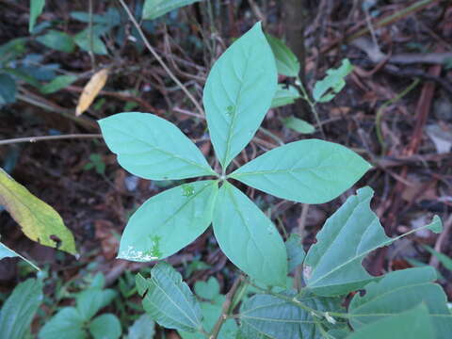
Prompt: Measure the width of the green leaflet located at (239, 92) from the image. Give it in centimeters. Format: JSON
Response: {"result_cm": 3.8}

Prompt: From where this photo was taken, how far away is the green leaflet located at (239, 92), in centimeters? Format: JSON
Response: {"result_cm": 29.9}

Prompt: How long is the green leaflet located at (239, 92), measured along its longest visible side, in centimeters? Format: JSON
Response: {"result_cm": 8.4}

